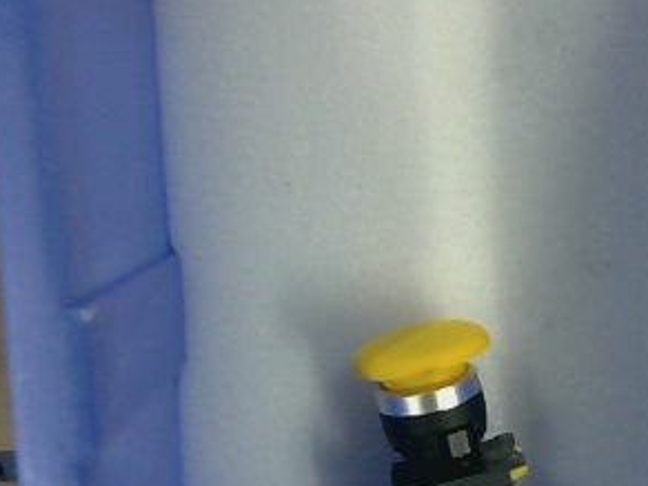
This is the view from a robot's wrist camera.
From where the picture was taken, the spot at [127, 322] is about 23.3 centimetres away.
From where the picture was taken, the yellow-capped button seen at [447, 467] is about 27.3 centimetres away.
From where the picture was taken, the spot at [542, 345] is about 30.0 centimetres away.
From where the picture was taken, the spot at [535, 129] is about 29.5 centimetres away.
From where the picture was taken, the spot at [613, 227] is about 29.7 centimetres away.
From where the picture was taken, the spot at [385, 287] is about 29.9 centimetres away.
